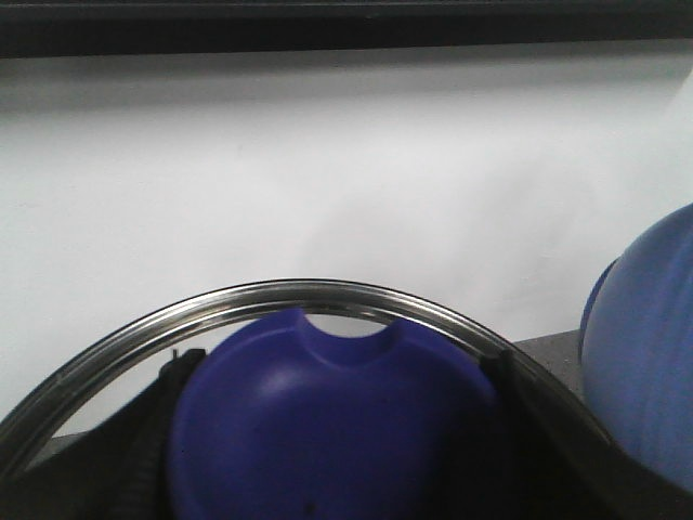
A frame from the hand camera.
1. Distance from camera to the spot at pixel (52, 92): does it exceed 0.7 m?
No.
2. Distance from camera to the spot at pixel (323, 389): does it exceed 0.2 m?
No.
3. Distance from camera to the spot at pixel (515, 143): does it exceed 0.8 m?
No.
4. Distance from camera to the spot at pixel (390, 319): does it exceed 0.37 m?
No.
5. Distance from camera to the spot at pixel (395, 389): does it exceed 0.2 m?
No.
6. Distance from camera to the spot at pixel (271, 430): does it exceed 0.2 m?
No.
